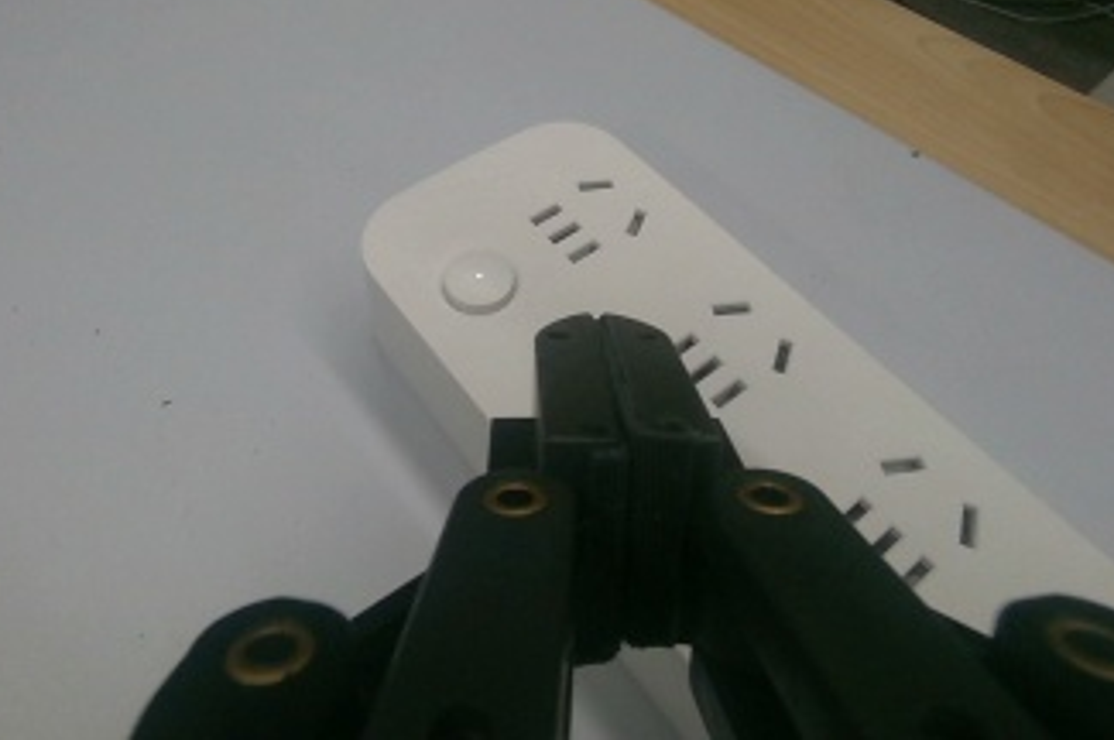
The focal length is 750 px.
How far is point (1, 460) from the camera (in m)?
0.16
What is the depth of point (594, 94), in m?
0.24
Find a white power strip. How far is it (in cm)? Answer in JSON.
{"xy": [546, 234], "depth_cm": 16.0}
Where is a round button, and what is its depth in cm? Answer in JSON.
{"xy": [481, 279], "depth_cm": 15.2}
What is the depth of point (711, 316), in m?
0.15
